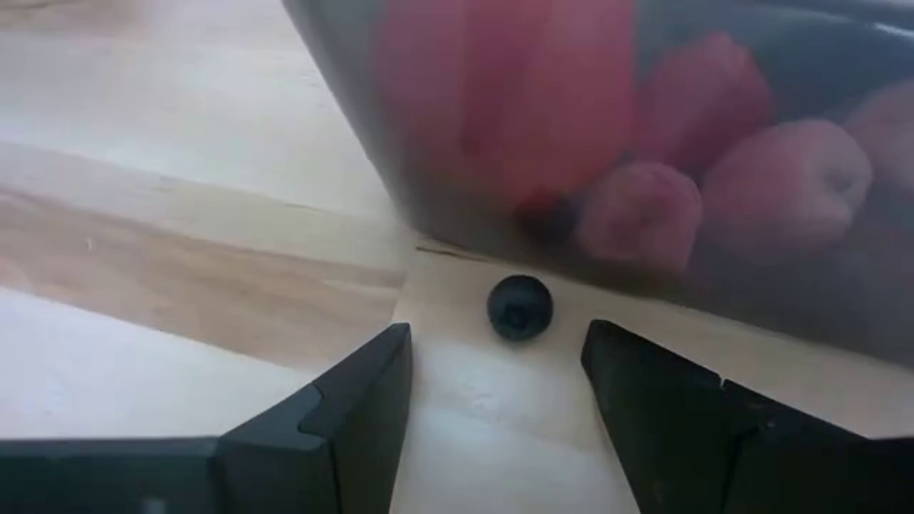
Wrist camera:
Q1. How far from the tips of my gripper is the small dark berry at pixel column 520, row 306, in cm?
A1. Roughly 0.9 centimeters.

